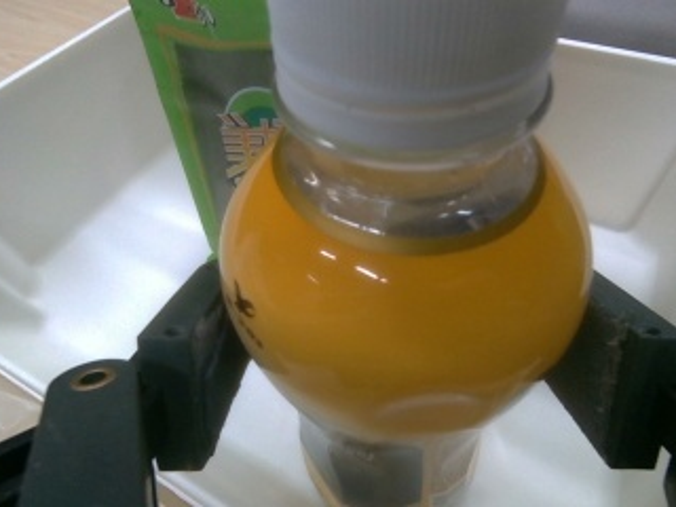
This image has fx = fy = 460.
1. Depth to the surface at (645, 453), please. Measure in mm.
About 72 mm
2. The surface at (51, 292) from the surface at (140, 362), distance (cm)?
About 19.4 cm
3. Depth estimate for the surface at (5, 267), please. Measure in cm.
About 21.2 cm
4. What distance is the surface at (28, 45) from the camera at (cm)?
About 40.5 cm
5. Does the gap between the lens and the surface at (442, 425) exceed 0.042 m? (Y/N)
Y
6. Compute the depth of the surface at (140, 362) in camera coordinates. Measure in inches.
About 2.7 in
